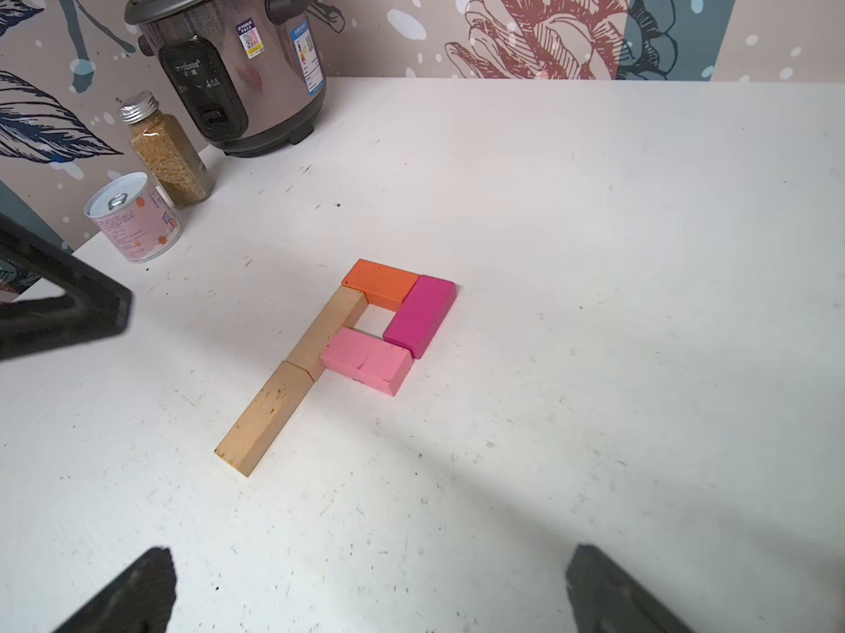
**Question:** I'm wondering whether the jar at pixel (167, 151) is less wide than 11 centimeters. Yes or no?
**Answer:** Yes

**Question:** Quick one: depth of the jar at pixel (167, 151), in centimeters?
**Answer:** The jar at pixel (167, 151) sits about 46.1 centimeters away.

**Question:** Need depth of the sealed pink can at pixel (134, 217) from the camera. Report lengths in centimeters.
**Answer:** The sealed pink can at pixel (134, 217) sits about 42.9 centimeters away.

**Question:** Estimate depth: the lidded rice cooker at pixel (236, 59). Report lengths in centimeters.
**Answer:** 44.2 centimeters from the camera.

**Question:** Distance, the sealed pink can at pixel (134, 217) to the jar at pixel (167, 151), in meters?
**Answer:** Roughly 0.088 meters.

